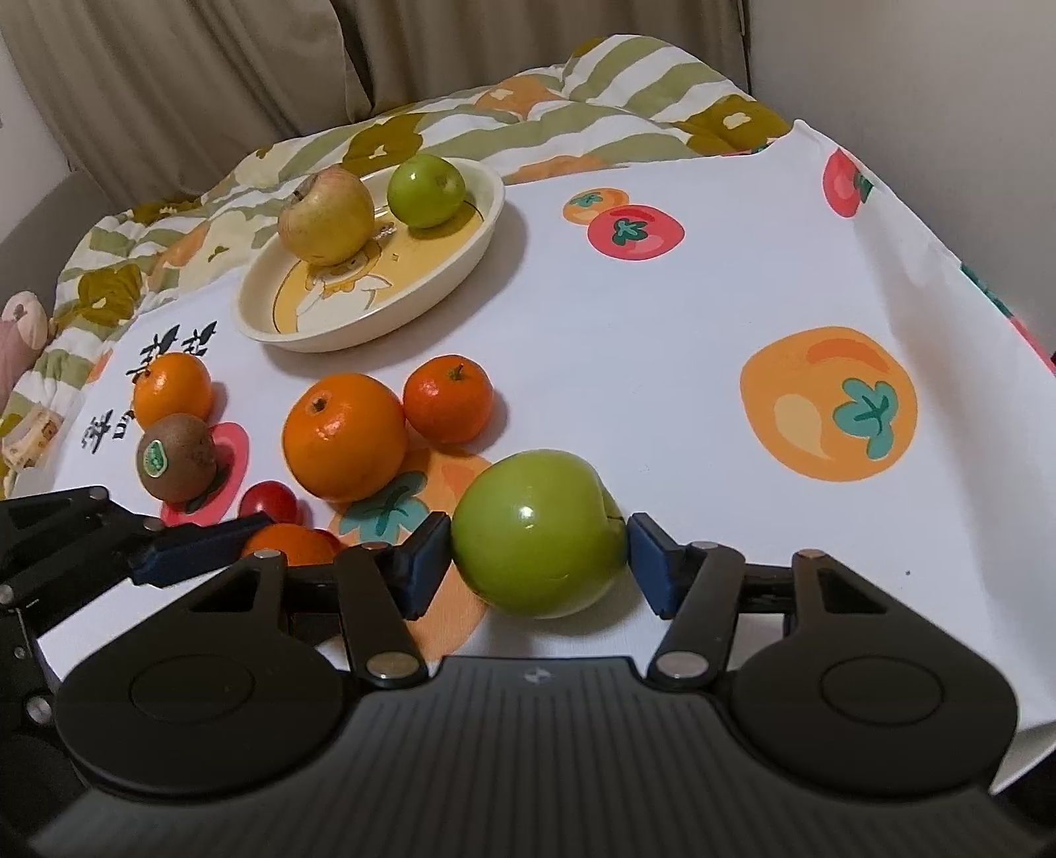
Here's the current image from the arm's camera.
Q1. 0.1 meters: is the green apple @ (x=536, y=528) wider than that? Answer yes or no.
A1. no

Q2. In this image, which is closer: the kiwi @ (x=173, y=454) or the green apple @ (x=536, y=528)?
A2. the green apple

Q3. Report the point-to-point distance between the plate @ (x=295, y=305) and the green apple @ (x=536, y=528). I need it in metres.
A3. about 0.279 meters

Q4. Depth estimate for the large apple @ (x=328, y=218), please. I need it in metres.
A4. about 0.291 meters

